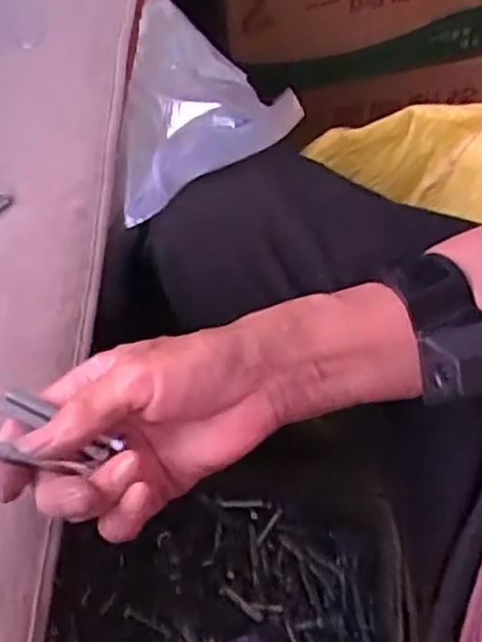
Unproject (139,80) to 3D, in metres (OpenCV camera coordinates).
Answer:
(-0.071, -0.169, 0.498)

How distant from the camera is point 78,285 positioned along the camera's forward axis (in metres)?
0.414

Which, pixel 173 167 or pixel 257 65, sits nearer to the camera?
pixel 173 167

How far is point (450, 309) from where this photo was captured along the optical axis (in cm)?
36.0

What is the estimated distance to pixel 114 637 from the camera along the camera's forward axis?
64.4 cm

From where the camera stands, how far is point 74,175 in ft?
1.455

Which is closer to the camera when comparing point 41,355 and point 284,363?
point 284,363

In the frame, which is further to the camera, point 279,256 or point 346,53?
point 346,53

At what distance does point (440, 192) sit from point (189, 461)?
0.384m

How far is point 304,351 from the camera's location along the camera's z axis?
0.346 m

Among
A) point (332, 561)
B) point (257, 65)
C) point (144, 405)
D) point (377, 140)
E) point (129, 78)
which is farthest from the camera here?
point (257, 65)

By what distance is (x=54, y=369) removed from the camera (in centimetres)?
39.7

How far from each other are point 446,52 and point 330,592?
0.582m

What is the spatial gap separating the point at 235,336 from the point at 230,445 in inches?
1.95

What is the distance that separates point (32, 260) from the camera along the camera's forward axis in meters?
0.419

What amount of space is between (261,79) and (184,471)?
0.535 meters

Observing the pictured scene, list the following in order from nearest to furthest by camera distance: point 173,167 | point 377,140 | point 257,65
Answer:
point 173,167, point 377,140, point 257,65

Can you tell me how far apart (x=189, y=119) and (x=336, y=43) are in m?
0.352

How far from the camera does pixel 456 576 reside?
2.059ft

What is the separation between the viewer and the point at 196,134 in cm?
45.9

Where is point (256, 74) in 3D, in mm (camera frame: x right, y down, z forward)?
(17, -262, 753)

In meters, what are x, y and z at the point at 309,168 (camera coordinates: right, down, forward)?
(0.042, -0.094, 0.443)

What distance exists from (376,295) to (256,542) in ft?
1.141
